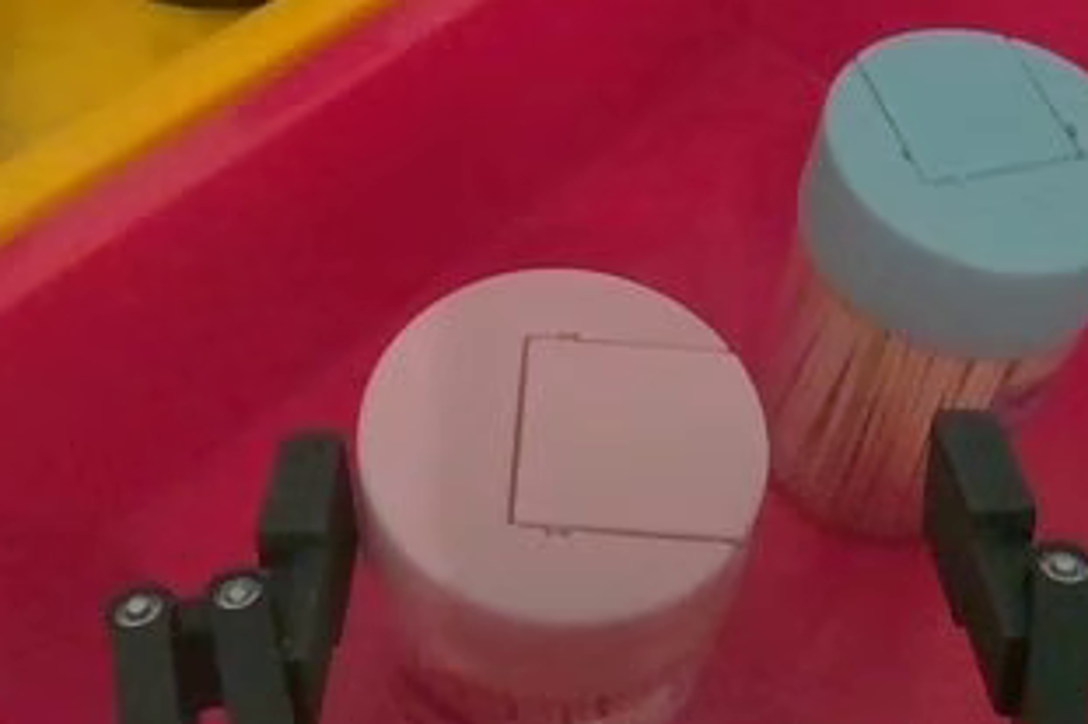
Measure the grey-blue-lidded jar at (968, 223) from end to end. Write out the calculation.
True size ≈ 8.5 cm
Opposite edges: (875, 531), (1024, 43)
Apparent size = √((1024 - 875)² + (531 - 43)²) = 510 px
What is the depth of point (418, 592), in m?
0.16
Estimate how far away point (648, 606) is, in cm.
14.6
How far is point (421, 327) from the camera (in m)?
0.17
